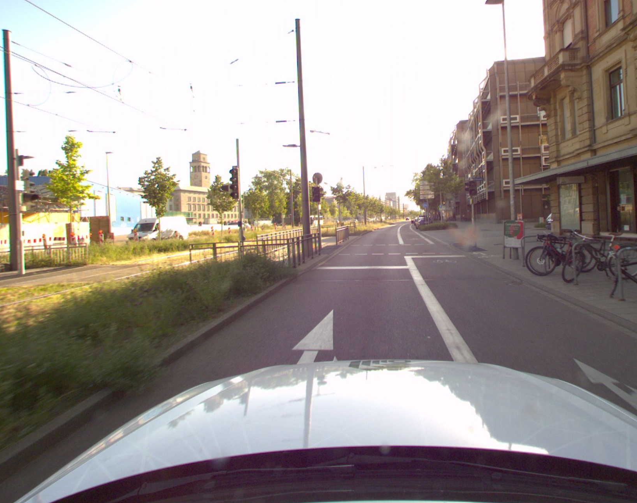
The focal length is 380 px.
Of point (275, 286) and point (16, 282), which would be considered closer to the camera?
point (275, 286)

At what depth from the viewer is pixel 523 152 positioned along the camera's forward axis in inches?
1759

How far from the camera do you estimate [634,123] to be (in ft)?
42.5

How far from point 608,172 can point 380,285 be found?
1382cm

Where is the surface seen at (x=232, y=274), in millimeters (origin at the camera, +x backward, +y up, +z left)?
(-8181, -441, 1663)

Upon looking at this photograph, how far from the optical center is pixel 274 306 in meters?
6.93

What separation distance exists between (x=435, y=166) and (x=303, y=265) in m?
43.4

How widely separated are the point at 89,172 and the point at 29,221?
5375 mm

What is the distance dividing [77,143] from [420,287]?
31860 millimetres

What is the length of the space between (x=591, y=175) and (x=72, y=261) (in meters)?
23.5

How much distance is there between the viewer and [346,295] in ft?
25.0

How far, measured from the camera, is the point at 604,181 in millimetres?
15581

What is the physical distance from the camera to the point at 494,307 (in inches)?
235

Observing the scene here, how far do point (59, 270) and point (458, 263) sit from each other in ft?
49.3

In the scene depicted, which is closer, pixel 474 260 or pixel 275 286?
pixel 275 286

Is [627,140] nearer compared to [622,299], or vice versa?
[622,299]

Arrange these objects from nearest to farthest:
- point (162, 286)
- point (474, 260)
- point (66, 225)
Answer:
point (162, 286) < point (474, 260) < point (66, 225)

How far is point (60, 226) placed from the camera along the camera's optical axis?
113ft

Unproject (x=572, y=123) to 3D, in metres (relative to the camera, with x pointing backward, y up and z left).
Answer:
(-17.36, 6.48, -13.17)

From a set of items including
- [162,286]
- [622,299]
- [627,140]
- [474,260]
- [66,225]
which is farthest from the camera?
[66,225]

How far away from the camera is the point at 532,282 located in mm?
7826

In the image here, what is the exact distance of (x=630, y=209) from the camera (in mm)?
14254

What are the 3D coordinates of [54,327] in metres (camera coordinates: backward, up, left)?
(-4.98, -0.83, 2.96)
